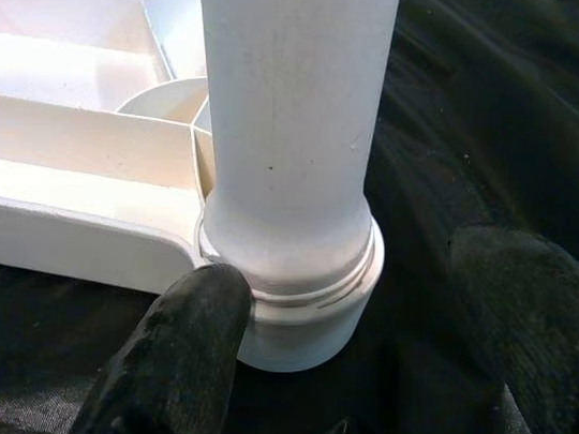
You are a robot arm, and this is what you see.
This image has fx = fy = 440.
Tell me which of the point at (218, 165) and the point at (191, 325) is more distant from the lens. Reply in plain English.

It would be the point at (218, 165).

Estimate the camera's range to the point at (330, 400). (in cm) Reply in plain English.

11.8 cm, roughly.

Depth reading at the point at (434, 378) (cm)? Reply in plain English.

Around 12.0 cm.

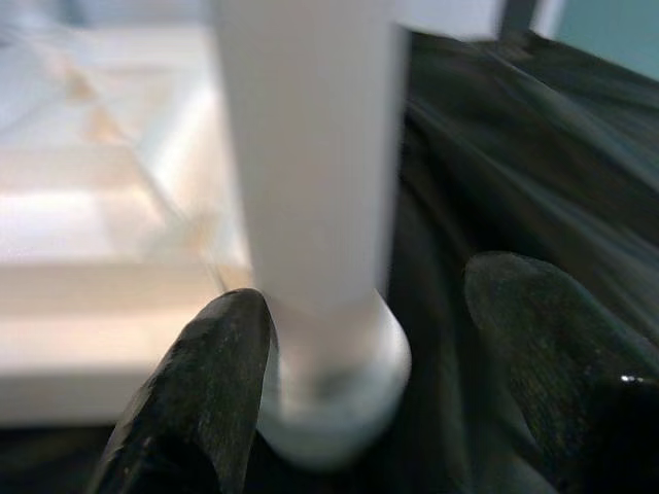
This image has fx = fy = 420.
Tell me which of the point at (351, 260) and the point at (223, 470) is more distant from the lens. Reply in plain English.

It would be the point at (351, 260).

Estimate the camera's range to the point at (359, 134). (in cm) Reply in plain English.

7.4 cm, roughly.

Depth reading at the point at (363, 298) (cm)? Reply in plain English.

Around 10.0 cm.

